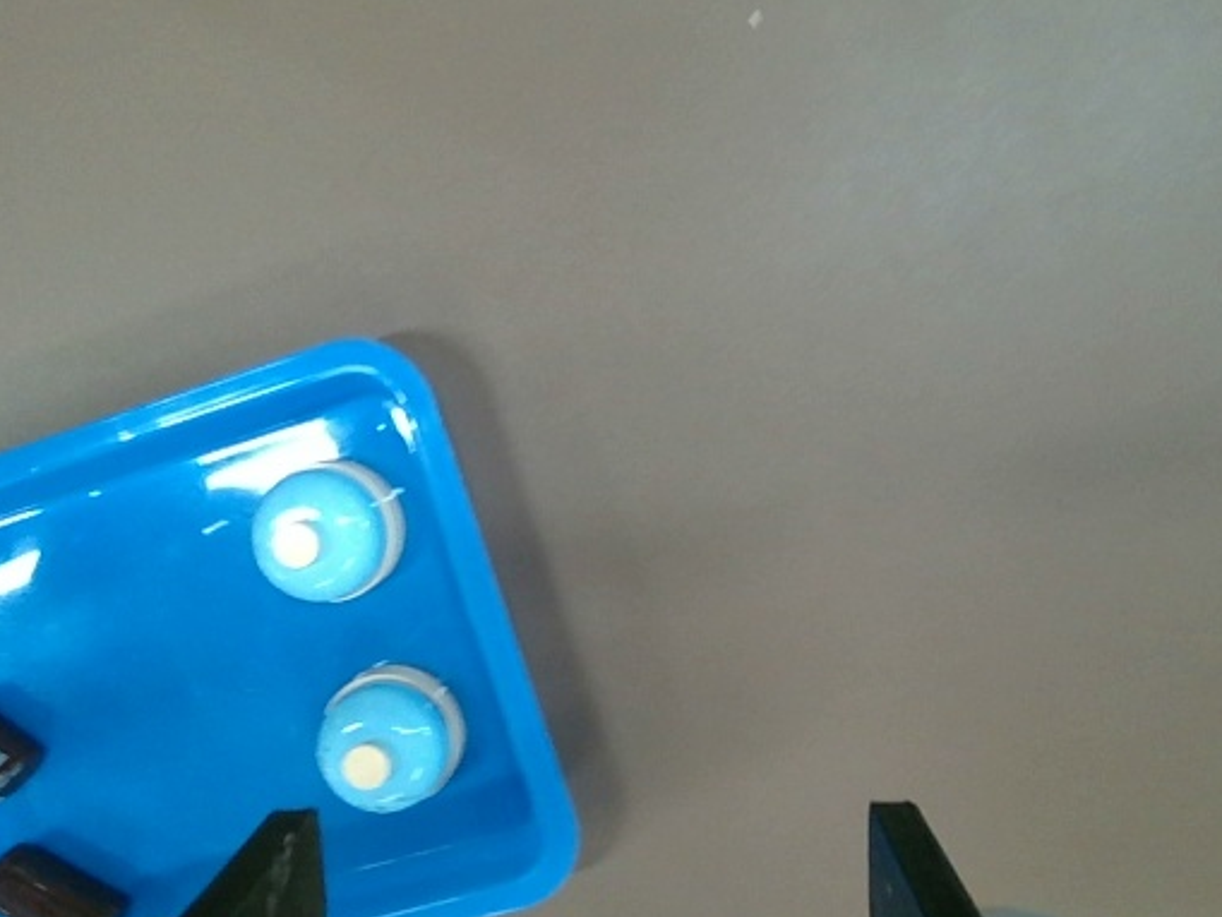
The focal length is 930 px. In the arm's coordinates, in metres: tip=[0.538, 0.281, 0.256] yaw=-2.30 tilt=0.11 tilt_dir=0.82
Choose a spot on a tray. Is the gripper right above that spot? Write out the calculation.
Tray: at (126, 627)
Where the gripper would land: (688, 551)
Gap right in the image ≈ -0.269 m
Gap up in the image ≈ -0.038 m
Image right, in the arm's axes = (cos(yaw), sin(yaw)) = (cos(-2.30), sin(-2.30)) = (-0.666, -0.746)
Image up, in the arm's axes = (-sin(yaw), cos(yaw)) = (0.746, -0.666)
Move = gap right × image right + gap up × image up = -0.269 × (-0.666, -0.746) + (-0.038) × (0.746, -0.666) = (0.151, 0.226) m
New position = tip + move = (0.538, 0.281) + (0.151, 0.226) = (0.689, 0.507) m
Length of the move = √(0.151² + 0.226²) = 0.272 m
Lined up (within 0.02 m)? 0.272 ≥ 0.02, so no
